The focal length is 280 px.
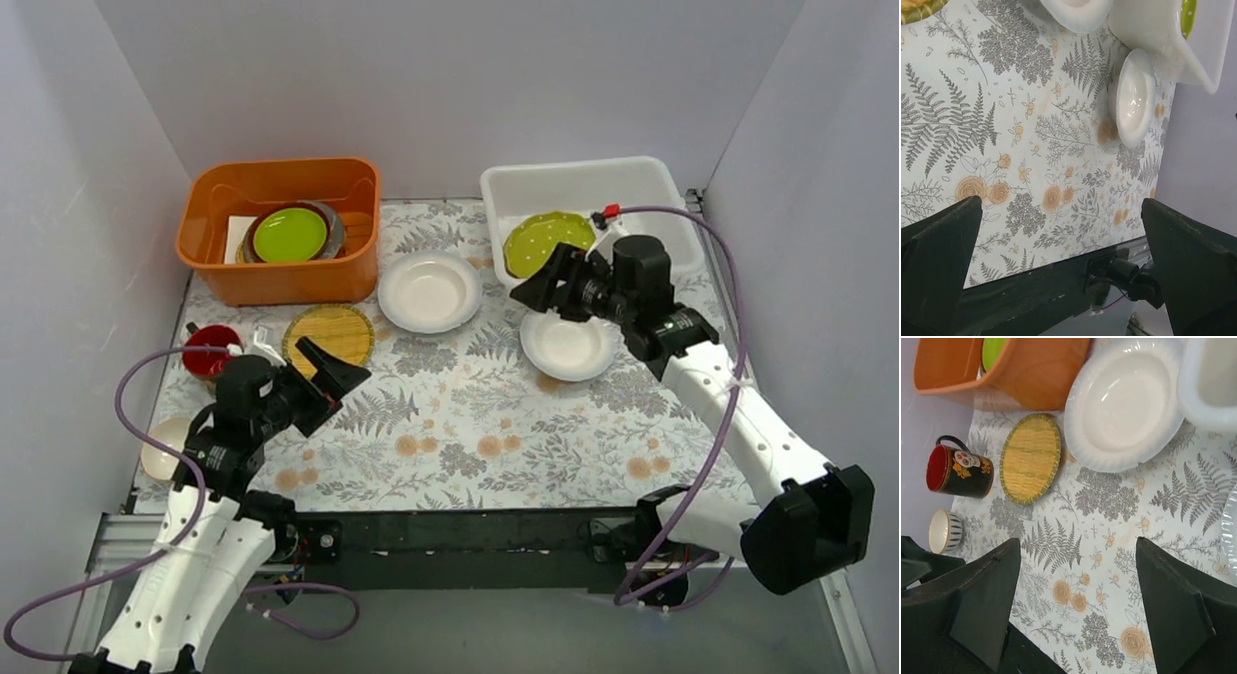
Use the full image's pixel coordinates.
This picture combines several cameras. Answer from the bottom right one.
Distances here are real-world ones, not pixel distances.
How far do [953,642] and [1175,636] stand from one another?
6.7 cm

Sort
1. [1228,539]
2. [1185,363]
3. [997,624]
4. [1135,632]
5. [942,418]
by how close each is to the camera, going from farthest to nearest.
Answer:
[942,418]
[1135,632]
[1228,539]
[1185,363]
[997,624]

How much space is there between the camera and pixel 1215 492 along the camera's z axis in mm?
320

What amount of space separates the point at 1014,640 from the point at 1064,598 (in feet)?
0.536

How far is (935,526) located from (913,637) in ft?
2.392

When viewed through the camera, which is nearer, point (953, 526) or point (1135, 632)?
point (1135, 632)

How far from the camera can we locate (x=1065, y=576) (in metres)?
0.464

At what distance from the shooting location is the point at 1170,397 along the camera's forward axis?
34.9cm

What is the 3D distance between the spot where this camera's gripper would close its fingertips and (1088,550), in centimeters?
29.4

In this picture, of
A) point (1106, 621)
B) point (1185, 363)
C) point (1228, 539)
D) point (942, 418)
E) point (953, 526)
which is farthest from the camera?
point (942, 418)

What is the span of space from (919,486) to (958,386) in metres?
0.399

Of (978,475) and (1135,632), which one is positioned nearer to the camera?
(1135,632)

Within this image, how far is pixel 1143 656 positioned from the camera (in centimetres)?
35.5

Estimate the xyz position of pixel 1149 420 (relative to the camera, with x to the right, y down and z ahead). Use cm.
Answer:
(11.5, -12.2, 39.1)

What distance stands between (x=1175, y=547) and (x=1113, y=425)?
0.211 metres

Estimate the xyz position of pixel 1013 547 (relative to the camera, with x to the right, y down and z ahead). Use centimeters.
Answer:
(-2.7, 2.0, 13.4)

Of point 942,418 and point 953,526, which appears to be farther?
point 942,418

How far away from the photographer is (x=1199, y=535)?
0.327 metres

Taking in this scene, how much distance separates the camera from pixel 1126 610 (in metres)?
0.380

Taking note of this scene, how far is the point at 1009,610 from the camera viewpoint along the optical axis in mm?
126

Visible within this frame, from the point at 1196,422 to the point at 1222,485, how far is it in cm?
12.7

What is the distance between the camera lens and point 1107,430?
432mm

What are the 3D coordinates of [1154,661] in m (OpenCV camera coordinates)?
(0.110, 0.201, 0.345)

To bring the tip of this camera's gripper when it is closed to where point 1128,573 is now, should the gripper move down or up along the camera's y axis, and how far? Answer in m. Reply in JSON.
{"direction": "down", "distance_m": 0.075}

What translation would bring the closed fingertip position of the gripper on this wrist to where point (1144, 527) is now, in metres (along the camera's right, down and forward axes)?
(0.100, 0.009, 0.228)

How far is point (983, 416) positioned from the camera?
2.369 feet

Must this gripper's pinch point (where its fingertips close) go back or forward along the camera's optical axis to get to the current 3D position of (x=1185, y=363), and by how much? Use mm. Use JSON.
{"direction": "forward", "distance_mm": 85}
